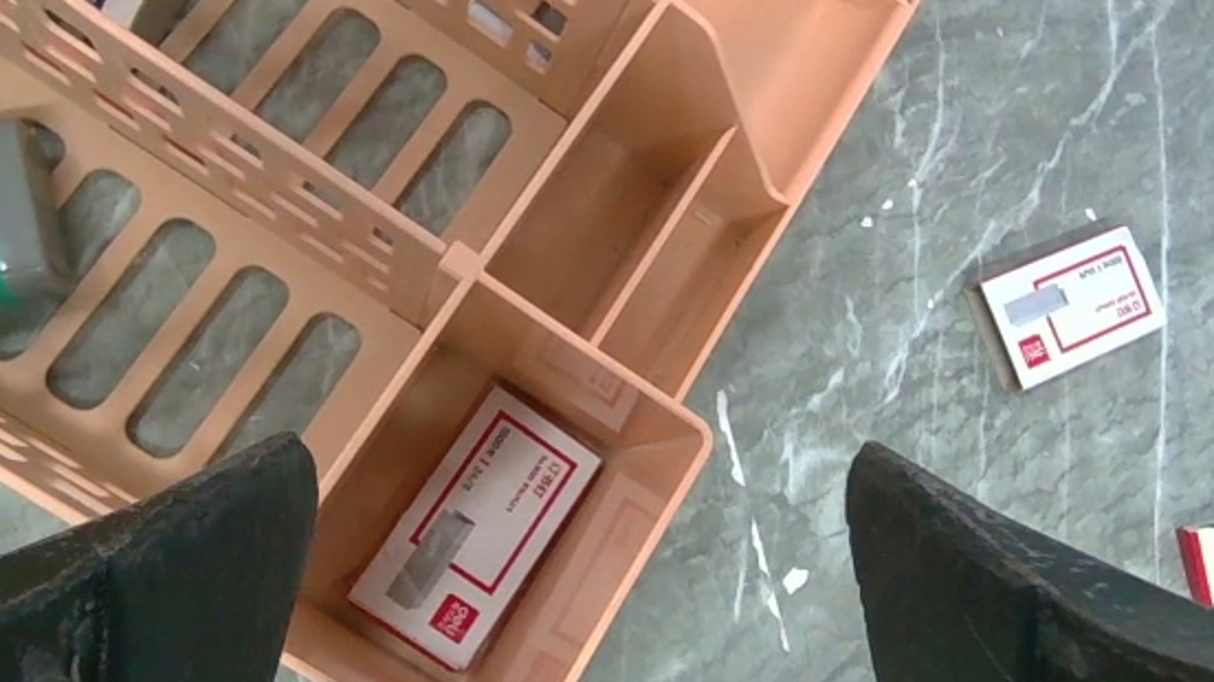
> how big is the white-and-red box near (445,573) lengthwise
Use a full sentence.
The overall length of the white-and-red box near (445,573) works out to 2.7 inches.
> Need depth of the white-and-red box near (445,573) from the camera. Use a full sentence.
Measured from the camera, the white-and-red box near (445,573) is 10.0 inches away.
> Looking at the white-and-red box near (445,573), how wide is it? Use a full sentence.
The white-and-red box near (445,573) has a width of 1.4 inches.
